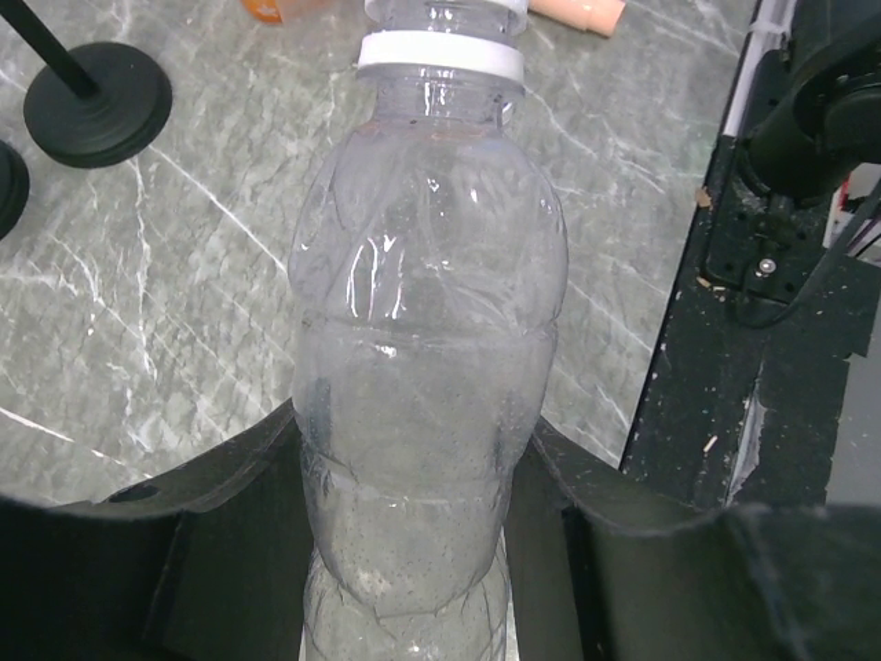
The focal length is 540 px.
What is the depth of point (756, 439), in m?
0.327
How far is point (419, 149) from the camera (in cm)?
8.7
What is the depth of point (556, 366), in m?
0.350
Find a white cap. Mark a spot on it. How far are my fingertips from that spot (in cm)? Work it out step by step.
Where the fingertips would meet: at (417, 398), depth ≈ 14.9 cm
White cap: at (393, 47), depth ≈ 9.0 cm
Forward = object depth − fingertip depth = 9.0 − 14.9 = -5.9 cm
Right of the fingertips ≈ -0.2 cm
Down from the fingertips ≈ -6.6 cm
Total distance = √(forward² + right² + down²) = √((-5.9)² + (-0.2)² + (-6.6)²) = 8.9 cm
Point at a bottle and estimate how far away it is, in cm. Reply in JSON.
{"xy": [427, 269], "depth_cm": 8.2}
